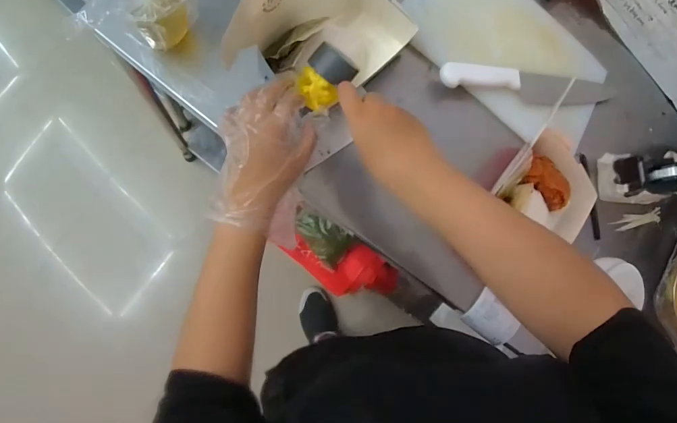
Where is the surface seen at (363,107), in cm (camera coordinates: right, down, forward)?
(2.4, -10.1, 39.2)

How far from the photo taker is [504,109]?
0.543m

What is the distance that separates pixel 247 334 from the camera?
41.1 cm

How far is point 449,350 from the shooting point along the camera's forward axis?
153.0 cm

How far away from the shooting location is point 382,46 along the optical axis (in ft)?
1.764

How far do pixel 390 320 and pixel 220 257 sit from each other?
0.988m

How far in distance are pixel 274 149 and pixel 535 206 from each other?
0.343 meters

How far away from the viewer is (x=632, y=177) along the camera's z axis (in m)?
0.517

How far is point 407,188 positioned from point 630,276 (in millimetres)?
452

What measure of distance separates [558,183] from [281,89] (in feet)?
1.232

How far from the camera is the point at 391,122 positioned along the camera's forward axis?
14.94 inches

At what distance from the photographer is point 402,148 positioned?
36.7 cm

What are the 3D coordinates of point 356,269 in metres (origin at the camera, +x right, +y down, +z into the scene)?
(0.049, 0.156, 1.110)

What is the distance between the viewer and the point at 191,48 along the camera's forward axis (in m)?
0.520

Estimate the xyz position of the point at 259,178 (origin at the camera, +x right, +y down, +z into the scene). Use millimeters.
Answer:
(-78, -32, 405)

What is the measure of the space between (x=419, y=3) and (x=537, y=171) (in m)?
0.308

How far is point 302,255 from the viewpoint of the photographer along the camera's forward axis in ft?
3.634
